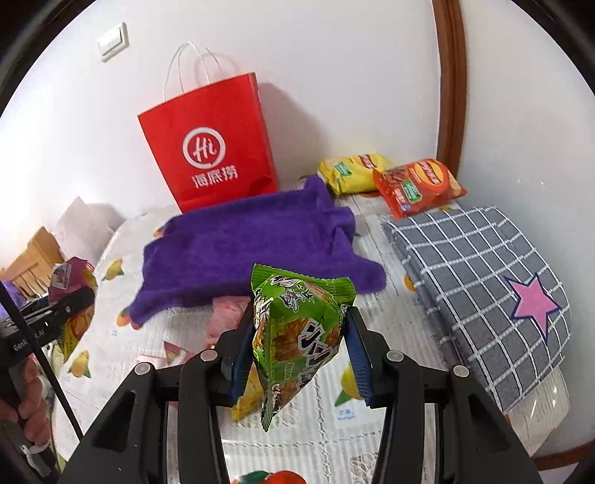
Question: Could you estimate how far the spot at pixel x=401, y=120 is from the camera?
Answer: 47.3 cm

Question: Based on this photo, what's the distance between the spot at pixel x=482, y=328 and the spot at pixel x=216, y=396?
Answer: 27.8 cm

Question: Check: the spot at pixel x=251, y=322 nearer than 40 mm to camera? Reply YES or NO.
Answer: NO

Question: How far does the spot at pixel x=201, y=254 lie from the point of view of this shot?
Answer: 38.7 cm

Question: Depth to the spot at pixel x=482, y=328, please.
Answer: 19.6 cm

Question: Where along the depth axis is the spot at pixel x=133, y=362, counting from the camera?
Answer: 24.9 cm

